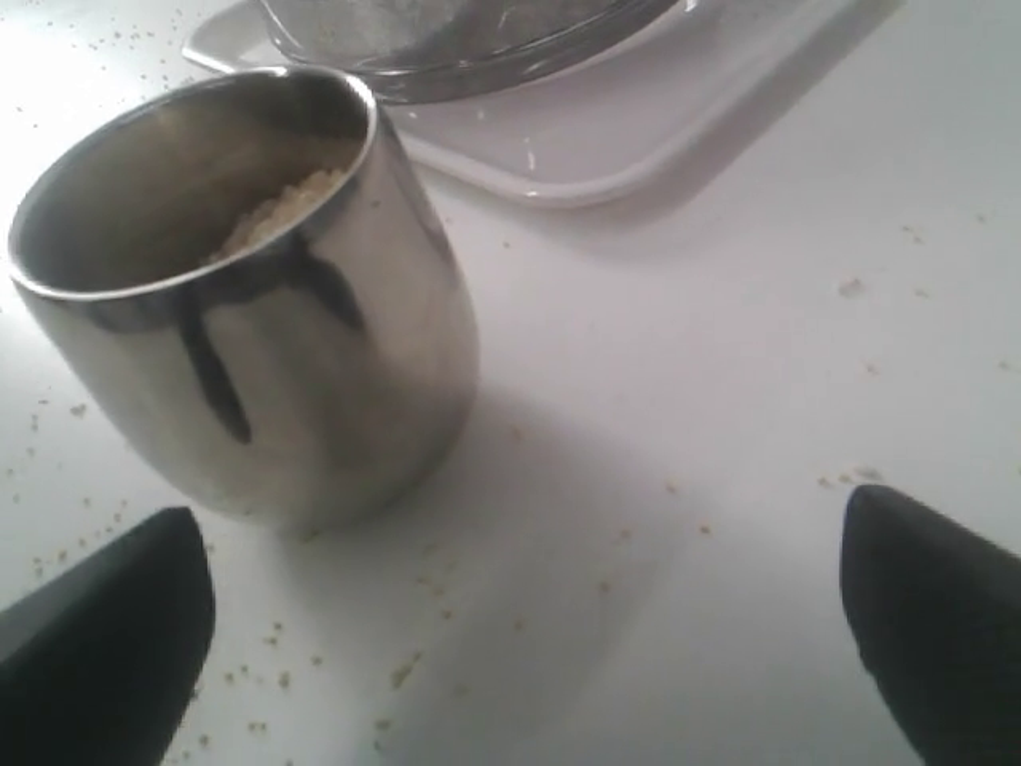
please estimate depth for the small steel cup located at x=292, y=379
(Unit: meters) 0.132
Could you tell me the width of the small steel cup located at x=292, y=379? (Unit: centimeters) 6.8
